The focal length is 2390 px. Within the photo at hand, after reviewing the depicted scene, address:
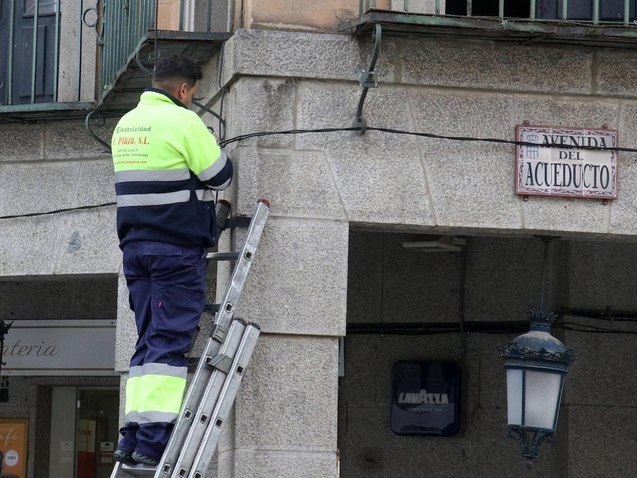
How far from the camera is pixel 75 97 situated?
671 inches

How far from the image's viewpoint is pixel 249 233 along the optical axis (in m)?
12.4

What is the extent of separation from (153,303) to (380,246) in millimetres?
7655

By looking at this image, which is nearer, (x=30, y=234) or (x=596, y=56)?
(x=596, y=56)

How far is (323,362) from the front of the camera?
1291cm

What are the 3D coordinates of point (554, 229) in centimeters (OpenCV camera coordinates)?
(134, -5, 1356)

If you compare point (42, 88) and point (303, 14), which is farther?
point (42, 88)

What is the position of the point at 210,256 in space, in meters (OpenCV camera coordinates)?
(-0.57, 0.09, 12.63)

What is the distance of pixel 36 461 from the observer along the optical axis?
2048 centimetres

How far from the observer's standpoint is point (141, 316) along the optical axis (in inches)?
465

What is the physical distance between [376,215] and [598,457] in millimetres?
4960

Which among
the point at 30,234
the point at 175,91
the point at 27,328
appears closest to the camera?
the point at 175,91

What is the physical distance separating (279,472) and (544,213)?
7.32 ft

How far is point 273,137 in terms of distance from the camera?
13140mm

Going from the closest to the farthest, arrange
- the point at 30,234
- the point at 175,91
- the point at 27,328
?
the point at 175,91 < the point at 30,234 < the point at 27,328

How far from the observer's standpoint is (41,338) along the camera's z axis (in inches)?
796

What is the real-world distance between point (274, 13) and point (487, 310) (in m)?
5.79

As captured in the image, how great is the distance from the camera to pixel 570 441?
57.3 ft

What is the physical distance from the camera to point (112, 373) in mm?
19421

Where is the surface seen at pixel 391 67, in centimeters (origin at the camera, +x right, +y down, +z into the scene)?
(41, -96, 1336)

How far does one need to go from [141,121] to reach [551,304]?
6950 millimetres

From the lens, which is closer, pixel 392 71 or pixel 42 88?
pixel 392 71

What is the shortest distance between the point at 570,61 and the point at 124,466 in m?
3.84
